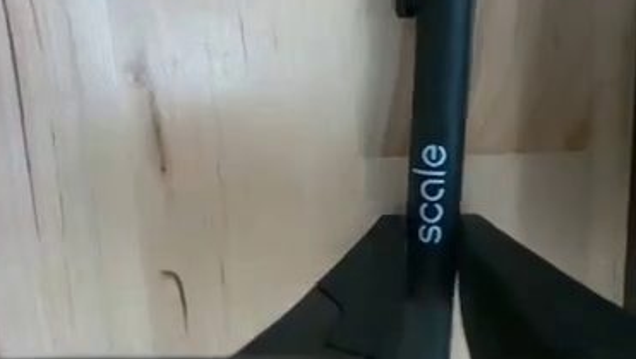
1. So how far is the spot at (280, 73) from the spot at (407, 352)?
(a) 5.4 centimeters
(b) 2.5 centimeters
(c) 1.1 centimeters
a
2. Compare the depth of the spot at (546, 122) and the spot at (6, 316). Which is farther?
(a) the spot at (546, 122)
(b) the spot at (6, 316)
b
3. Depth estimate for the spot at (504, 73), please.
(a) 23.7 centimeters
(b) 14.9 centimeters
(c) 9.4 centimeters
c
